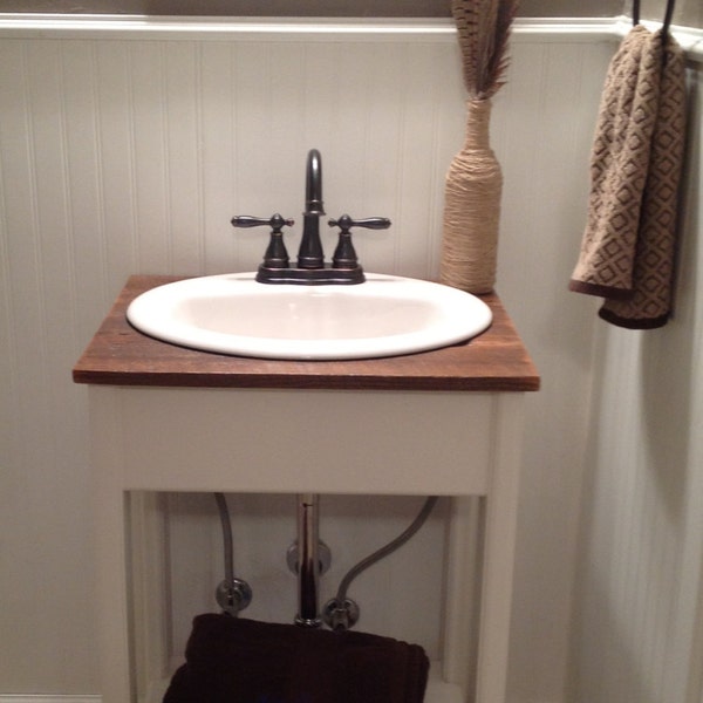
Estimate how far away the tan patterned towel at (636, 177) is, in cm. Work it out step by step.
Edges: (644, 26), (619, 326)
Actual span ≈ 35.6 cm
Apparent span = sqrt((644 - 619)^2 + (326 - 26)^2) = 301 px
Focal length ≈ 980 px
Depth = focal length * actual span / apparent span = 980 * 35.6 / 301 = 115.9 cm
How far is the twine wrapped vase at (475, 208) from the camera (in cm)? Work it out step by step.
Edges: (480, 99), (466, 291)
Actual span ≈ 27.9 cm
Apparent span = sqrt((480 - 466)^2 + (291 - 99)^2) = 193 px
Depth = focal length * actual span / apparent span = 980 * 27.9 / 193 = 141.7 cm
